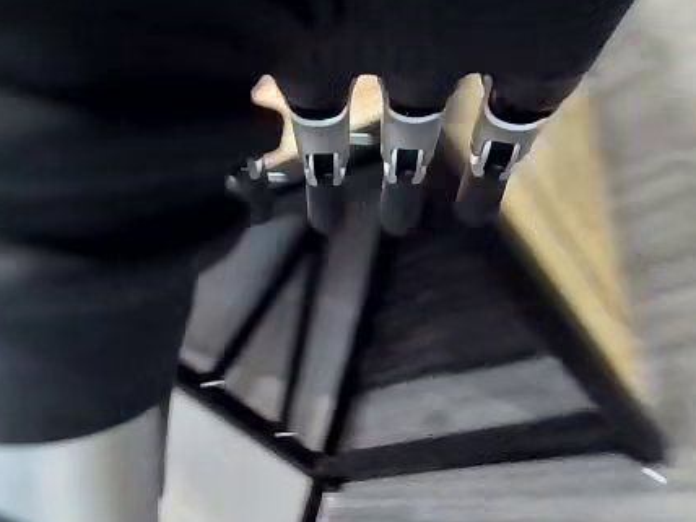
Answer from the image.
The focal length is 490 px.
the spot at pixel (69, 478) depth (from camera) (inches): 3
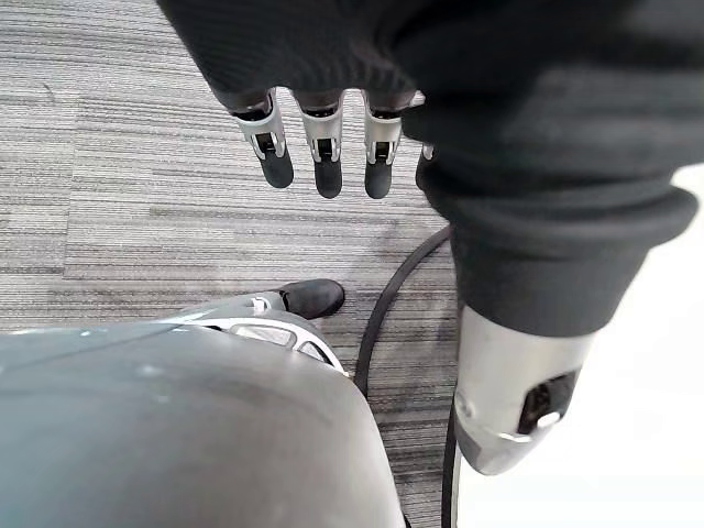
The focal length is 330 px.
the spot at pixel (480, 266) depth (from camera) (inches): 3
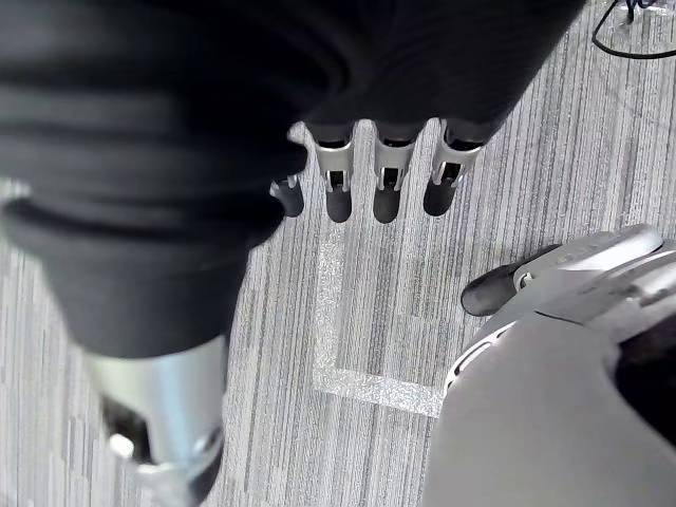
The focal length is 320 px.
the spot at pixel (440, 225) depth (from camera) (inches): 22
